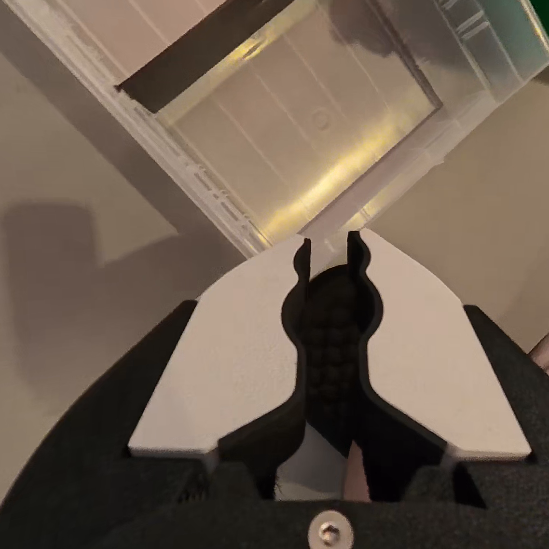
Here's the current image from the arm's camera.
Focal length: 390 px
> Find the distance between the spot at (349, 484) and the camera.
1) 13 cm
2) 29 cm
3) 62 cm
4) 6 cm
2
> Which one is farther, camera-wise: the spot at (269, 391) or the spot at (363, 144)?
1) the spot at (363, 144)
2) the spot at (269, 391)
1
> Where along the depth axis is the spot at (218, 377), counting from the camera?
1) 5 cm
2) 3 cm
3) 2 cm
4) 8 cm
4
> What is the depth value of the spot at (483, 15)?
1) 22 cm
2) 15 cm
1
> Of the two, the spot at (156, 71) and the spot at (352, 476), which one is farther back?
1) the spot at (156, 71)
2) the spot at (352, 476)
2
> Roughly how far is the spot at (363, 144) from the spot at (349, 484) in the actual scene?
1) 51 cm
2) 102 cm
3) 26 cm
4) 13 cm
3
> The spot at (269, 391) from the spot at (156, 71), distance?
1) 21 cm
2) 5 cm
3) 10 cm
1
